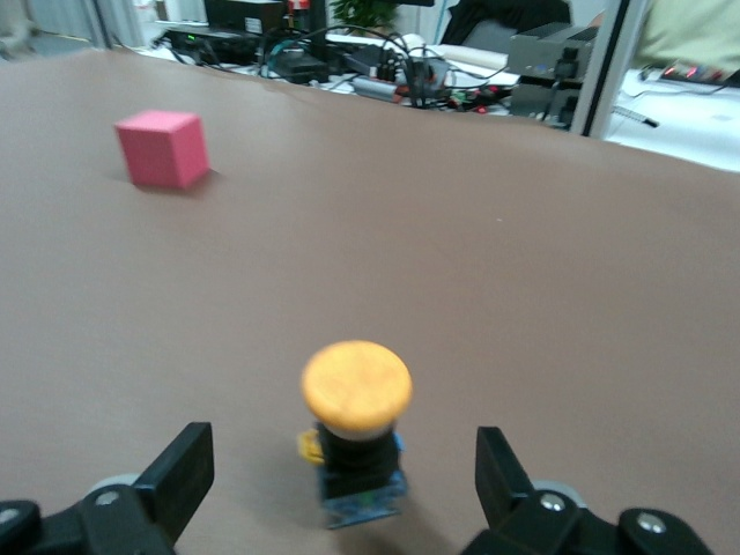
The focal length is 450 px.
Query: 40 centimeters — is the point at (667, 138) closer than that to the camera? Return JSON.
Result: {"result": false}
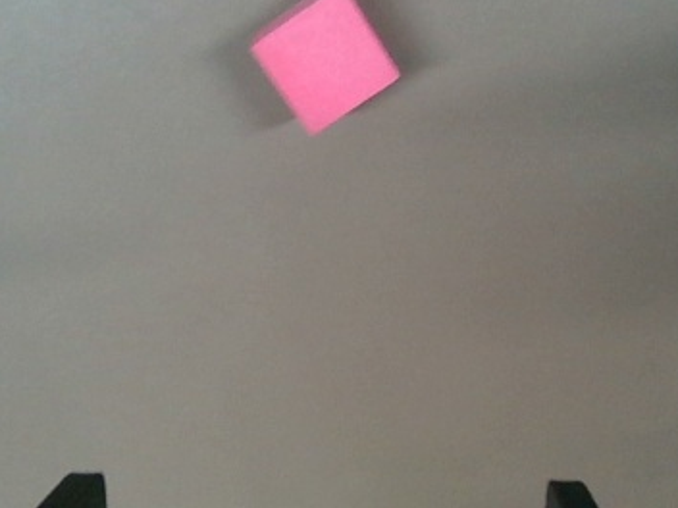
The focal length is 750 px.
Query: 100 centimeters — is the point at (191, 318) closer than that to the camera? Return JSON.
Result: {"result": true}
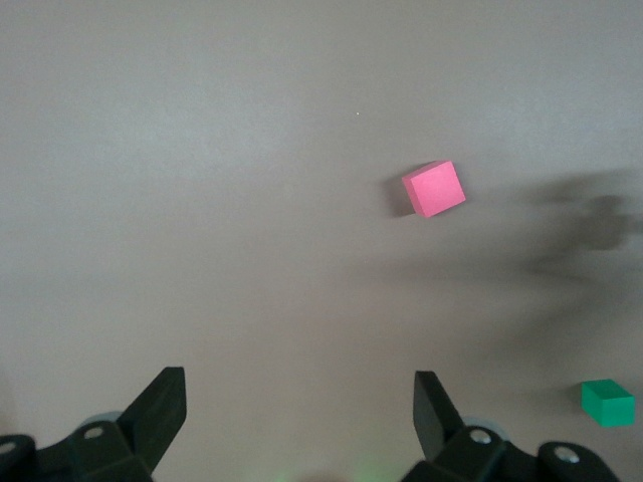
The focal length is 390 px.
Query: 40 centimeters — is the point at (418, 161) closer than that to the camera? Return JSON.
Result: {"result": false}
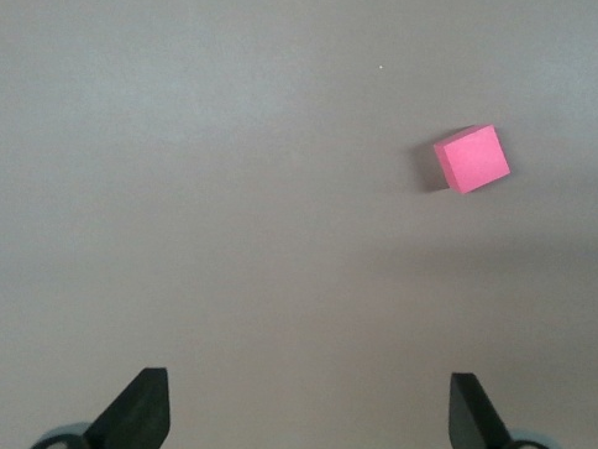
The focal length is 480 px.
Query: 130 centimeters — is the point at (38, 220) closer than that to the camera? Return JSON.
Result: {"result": true}
